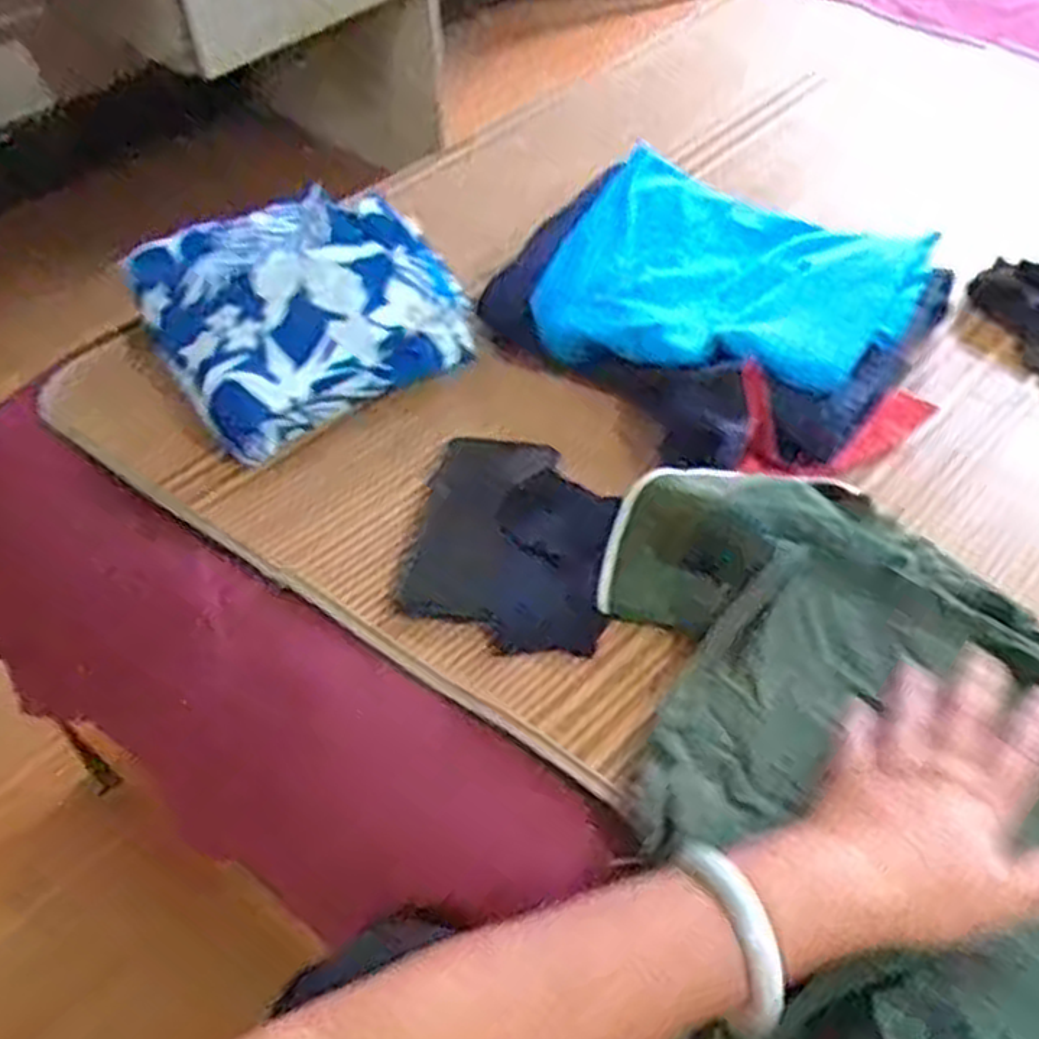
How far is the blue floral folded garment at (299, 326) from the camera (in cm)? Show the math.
Edges: (167, 371), (429, 243)
Physical size ≈ 21.7 cm
Size in pixels = sqrt((429 - 167)^2 + (371 - 243)^2) = 292 px
Focal length ≈ 1070 px
Depth = focal length * physical size / size in pixels = 1070 * 21.7 / 292 = 79.5 cm
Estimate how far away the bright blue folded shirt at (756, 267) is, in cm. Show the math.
Edges: (562, 240), (899, 342)
Physical size ≈ 26.5 cm
Size in pixels = sqrt((899 - 562)^2 + (342 - 240)^2) = 352 px
Depth = focal length * physical size / size in pixels = 1070 * 26.5 / 352 = 80.6 cm
